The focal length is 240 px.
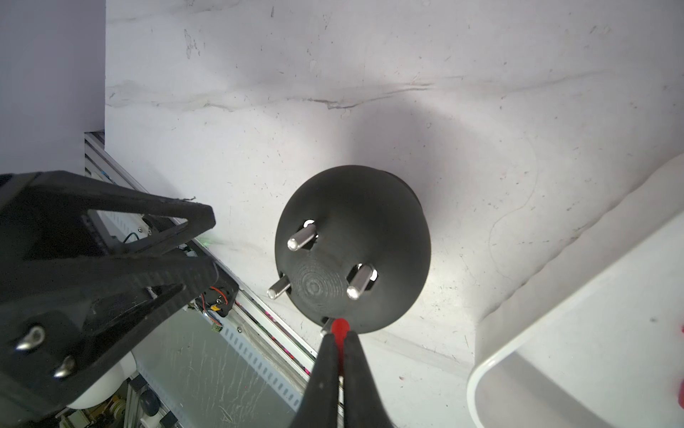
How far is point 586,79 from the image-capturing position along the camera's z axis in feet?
0.519

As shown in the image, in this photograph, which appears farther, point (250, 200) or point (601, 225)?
point (250, 200)

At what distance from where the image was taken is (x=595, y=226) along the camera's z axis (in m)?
0.165

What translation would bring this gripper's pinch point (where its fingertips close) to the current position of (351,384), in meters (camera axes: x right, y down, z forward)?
(0.003, -0.004, -0.027)

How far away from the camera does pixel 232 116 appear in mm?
291

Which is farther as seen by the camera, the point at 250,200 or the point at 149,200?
the point at 250,200

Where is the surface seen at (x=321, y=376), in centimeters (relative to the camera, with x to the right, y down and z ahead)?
(-0.5, 4.6, 7.1)

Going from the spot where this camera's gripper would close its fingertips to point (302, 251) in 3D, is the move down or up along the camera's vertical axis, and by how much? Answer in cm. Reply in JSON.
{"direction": "up", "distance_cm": 2.7}

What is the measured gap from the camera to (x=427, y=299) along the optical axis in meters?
0.242

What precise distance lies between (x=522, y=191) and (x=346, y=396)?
197mm

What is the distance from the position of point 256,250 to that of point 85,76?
1.364 ft

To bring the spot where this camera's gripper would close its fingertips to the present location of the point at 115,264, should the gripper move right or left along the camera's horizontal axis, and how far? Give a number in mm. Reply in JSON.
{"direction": "left", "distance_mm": 93}

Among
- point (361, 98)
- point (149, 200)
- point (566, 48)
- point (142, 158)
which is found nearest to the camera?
point (149, 200)

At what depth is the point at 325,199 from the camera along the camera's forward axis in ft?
0.487

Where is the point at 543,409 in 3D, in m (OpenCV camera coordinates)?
(0.179, 0.162, 0.208)

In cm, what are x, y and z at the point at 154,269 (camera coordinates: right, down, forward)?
(-8.1, 2.5, 10.6)

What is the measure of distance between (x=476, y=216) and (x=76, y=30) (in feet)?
1.991

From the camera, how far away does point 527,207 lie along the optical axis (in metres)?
0.189

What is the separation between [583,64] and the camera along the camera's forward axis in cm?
15.7

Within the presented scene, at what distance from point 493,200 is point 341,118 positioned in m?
0.150

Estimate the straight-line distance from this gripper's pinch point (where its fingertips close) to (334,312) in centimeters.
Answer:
5.0

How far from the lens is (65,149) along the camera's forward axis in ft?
1.460

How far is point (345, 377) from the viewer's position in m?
0.071

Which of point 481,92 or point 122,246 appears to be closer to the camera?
point 122,246

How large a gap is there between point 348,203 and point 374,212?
0.016m

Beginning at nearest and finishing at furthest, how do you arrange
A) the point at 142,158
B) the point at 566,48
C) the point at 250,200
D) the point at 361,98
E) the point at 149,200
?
the point at 149,200 < the point at 566,48 < the point at 361,98 < the point at 250,200 < the point at 142,158
